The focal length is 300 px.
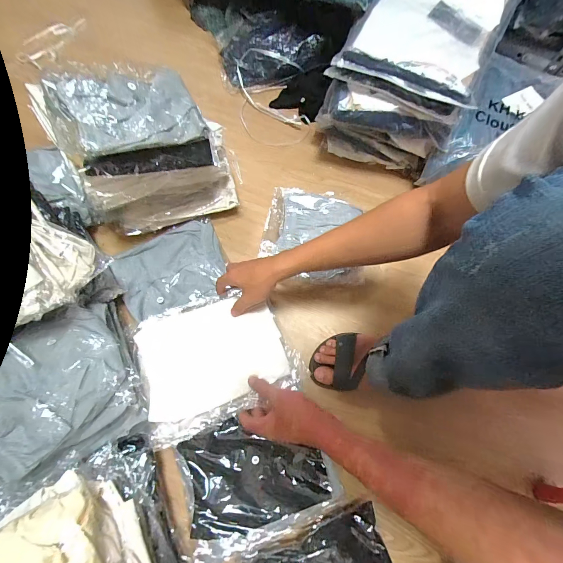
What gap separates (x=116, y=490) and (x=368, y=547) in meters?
0.385

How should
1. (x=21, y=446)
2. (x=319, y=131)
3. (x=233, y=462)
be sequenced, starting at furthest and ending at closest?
(x=319, y=131)
(x=233, y=462)
(x=21, y=446)

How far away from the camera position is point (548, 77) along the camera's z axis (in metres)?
0.689

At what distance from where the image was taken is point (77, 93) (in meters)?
0.457

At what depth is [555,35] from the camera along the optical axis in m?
0.641

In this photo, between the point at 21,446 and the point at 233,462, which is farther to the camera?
the point at 233,462

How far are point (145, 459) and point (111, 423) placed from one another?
8.0 centimetres

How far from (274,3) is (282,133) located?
0.324 meters

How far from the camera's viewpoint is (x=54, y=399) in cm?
43.0

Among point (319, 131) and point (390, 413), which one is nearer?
point (390, 413)

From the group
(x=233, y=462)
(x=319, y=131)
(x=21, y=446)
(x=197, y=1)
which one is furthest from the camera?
(x=197, y=1)

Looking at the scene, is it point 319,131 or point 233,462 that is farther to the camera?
point 319,131

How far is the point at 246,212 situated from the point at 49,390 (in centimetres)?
48.9

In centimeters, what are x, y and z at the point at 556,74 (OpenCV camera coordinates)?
(61.8, -46.5, 68.2)

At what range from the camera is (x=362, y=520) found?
0.486m

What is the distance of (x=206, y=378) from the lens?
1.711 feet

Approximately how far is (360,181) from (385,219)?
376 mm

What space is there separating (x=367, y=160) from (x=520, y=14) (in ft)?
1.278

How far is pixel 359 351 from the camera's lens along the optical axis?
0.562m

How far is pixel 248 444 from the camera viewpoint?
20.97 inches

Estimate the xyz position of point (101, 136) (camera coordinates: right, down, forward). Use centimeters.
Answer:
(-26.6, -21.5, 44.8)

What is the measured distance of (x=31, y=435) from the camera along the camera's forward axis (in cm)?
42.6

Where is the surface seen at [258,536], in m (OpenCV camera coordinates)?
(-0.038, 0.415, 0.494)
